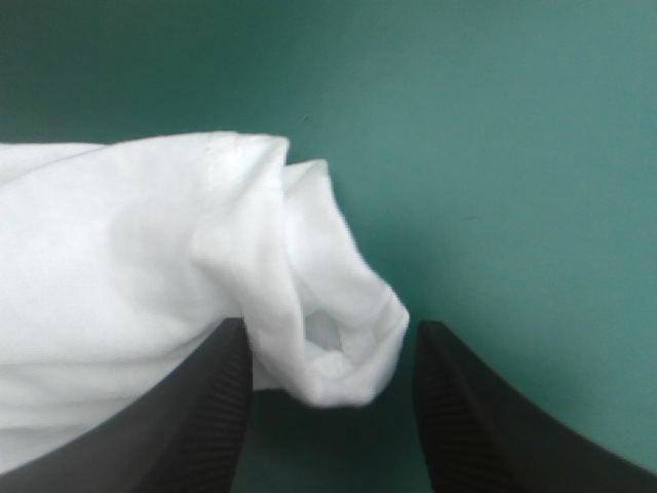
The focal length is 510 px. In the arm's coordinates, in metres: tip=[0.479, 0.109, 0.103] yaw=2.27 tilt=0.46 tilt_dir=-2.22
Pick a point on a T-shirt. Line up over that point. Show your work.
T-shirt: pixel (329, 340)
Spot straight below the gripper: (335, 352)
Offset right in the picture ≈ -0.002 m
Offset up in the picture ≈ 0.003 m
Picture right, in the arm's axes = (cos(yaw), sin(yaw)) = (cos(2.27), sin(2.27)) = (-0.644, 0.765)
Picture up, in the arm's axes = (-sin(yaw), cos(yaw)) = (-0.765, -0.644)
Move = offset right × picture right + offset up × picture up = -0.002 × (-0.644, 0.765) + 0.003 × (-0.765, -0.644) = (-0.001, -0.003) m
New position = tip + move = (0.479, 0.109) + (-0.001, -0.003) = (0.478, 0.106) m
Length of the move = √((-0.001)² + (-0.003)²) = 0.003 m
Already lined up (within 0.02 m)? 0.003 < 0.02, so yes
